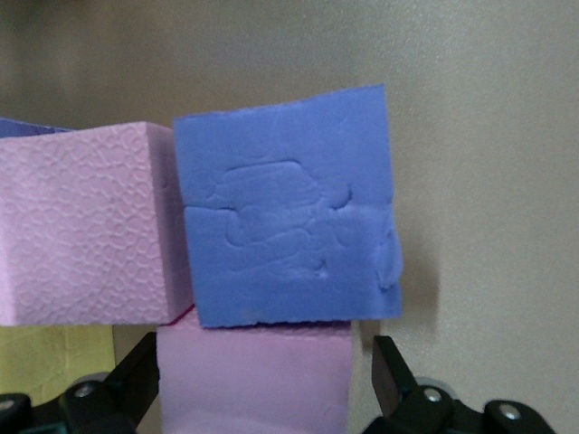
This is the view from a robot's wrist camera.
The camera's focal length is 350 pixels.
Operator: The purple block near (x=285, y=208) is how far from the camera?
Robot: The purple block near (x=285, y=208) sits about 9.6cm away.
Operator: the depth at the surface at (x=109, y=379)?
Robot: 11.5cm.
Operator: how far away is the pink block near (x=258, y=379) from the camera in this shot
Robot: Somewhere near 10.6cm.
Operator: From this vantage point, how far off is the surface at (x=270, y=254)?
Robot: The camera is 9.8cm from the surface at (x=270, y=254).
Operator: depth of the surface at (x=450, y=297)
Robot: Depth: 14.9cm.
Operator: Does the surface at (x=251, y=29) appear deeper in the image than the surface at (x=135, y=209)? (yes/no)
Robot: yes
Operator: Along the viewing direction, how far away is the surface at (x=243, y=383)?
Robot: Approximately 10.7cm.
